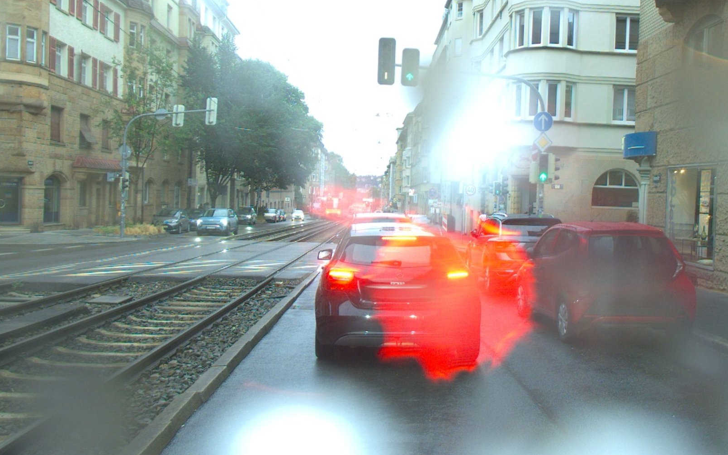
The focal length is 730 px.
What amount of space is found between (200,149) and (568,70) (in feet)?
101

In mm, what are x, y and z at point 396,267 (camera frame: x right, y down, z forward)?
(331, 384, 7380)

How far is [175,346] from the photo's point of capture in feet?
27.7

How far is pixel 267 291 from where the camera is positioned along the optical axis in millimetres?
15103

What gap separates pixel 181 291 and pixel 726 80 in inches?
449

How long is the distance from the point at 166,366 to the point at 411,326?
259 centimetres

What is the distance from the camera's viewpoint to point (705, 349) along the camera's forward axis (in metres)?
8.55

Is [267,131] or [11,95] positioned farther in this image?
[267,131]

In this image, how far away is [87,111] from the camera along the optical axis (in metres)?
41.5

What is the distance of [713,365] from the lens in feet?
25.4

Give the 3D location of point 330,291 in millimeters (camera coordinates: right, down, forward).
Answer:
(-341, 611, 7425)

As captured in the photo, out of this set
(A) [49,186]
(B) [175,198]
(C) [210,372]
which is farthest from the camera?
(B) [175,198]

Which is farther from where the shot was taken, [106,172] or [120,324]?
[106,172]

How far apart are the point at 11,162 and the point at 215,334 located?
28735 millimetres

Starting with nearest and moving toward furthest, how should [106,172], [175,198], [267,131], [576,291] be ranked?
[576,291] < [106,172] < [267,131] < [175,198]

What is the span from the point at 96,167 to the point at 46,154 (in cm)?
517

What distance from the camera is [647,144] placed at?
58.0 feet

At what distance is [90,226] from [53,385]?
37.8m

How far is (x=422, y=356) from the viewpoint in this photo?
7.42 m

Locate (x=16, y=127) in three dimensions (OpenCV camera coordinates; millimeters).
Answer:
(-15919, -4364, 34148)

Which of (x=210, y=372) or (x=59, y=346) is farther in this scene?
(x=59, y=346)

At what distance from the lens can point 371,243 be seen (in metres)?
7.51

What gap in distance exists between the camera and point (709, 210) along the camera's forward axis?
1606 cm
